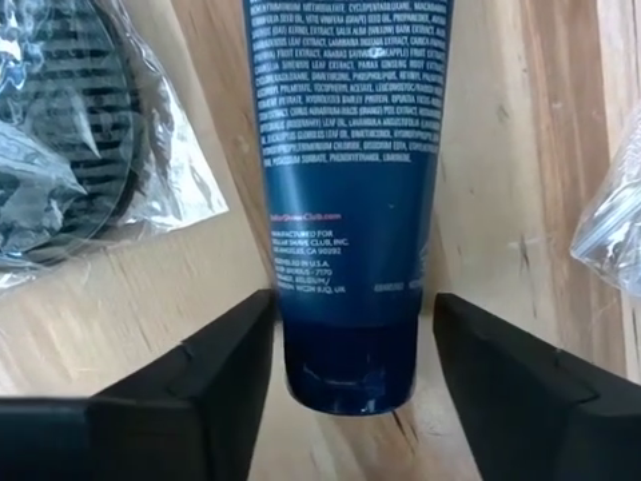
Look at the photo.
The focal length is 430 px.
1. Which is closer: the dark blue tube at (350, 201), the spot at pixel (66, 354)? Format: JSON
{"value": "dark blue tube at (350, 201)"}
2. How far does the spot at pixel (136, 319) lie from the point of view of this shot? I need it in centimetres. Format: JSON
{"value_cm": 10.6}
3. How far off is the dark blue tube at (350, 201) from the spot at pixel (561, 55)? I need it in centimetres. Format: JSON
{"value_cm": 6.1}
